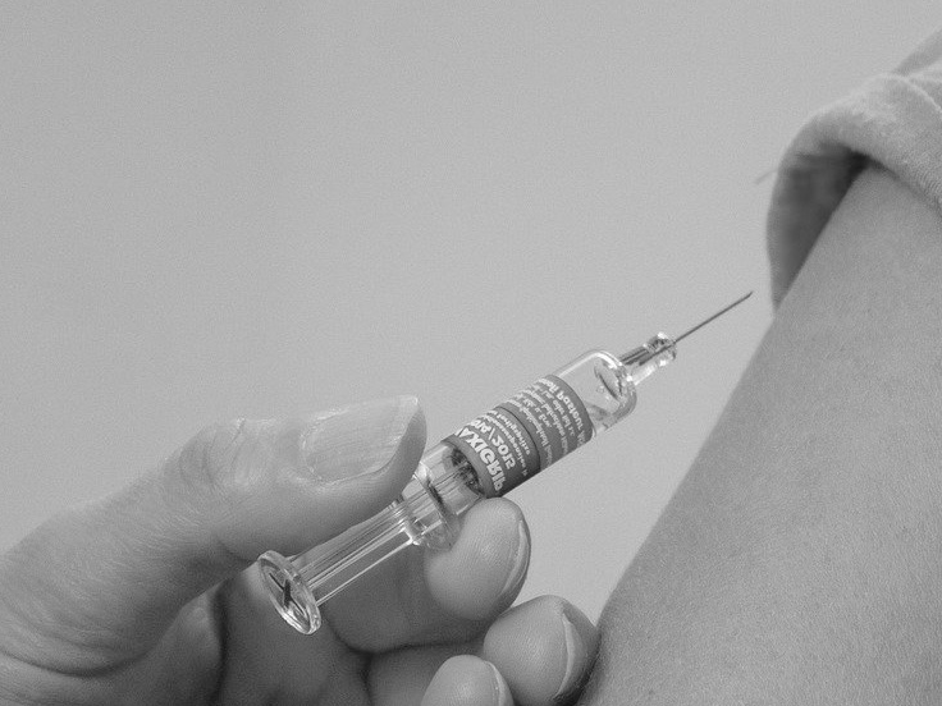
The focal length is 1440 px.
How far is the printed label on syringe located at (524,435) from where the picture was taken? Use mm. around 212mm
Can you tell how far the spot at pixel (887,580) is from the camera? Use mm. around 178mm
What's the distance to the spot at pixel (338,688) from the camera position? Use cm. around 25.8cm
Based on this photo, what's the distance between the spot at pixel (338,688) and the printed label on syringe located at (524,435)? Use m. around 0.071m
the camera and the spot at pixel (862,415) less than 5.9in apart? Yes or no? no
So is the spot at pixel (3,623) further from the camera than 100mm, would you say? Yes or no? yes
